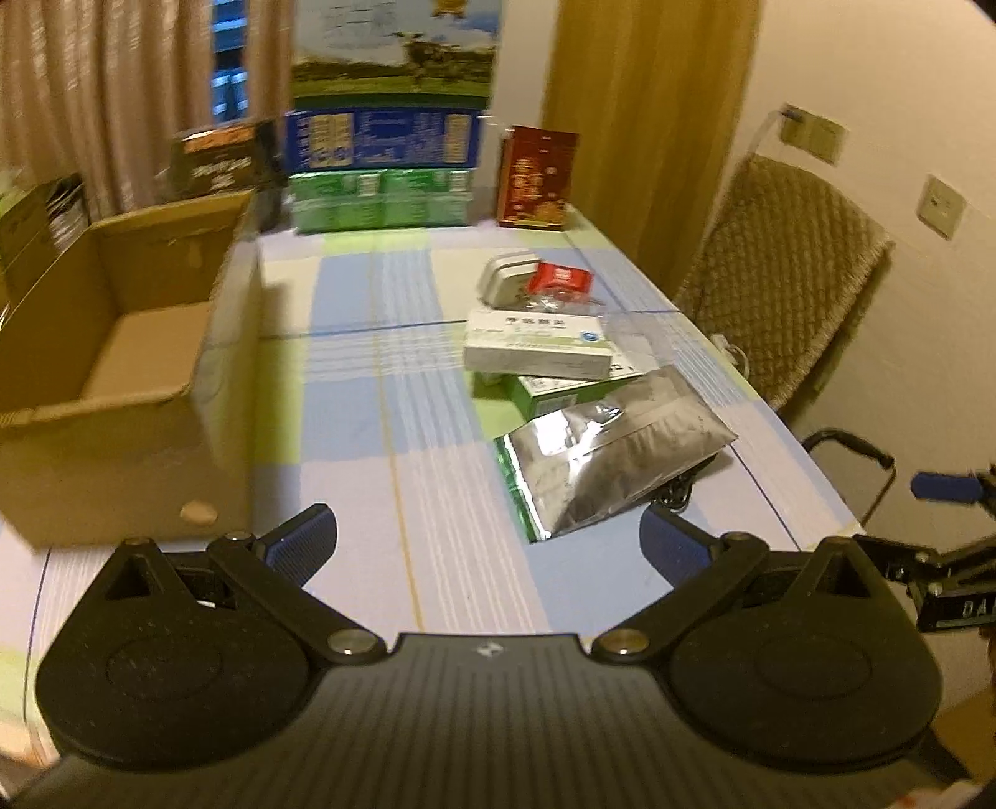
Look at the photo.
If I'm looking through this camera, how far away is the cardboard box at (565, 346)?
Depth: 0.385 m.
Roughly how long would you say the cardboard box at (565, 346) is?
It measures roughly 0.125 m.
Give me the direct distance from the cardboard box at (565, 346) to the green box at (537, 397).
Somewhere around 0.049 m.
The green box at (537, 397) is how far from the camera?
Approximately 0.381 m.
